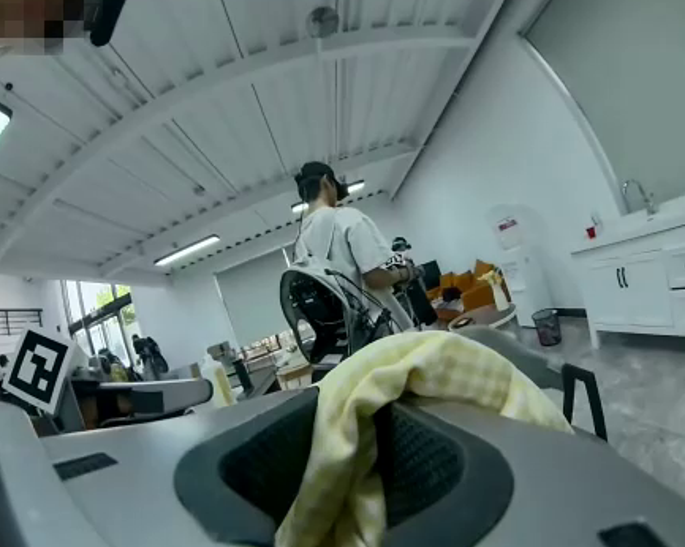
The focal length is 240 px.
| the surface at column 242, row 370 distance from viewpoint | 1.20 m |
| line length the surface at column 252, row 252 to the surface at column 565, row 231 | 5.00 m |
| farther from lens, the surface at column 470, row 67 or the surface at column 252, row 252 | the surface at column 252, row 252 |
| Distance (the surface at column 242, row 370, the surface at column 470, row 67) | 3.35 m |
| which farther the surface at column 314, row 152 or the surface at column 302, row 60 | the surface at column 314, row 152 |
